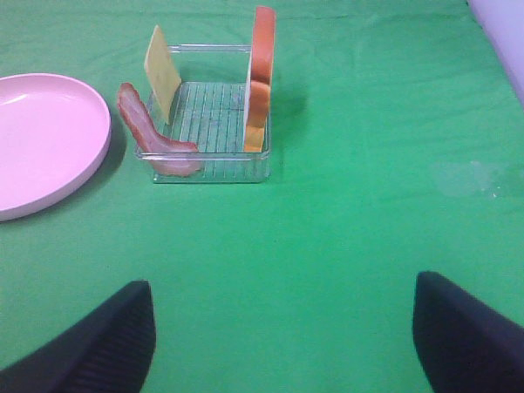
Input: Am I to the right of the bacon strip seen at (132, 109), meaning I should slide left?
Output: yes
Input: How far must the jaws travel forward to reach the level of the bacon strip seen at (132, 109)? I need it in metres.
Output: 0.325
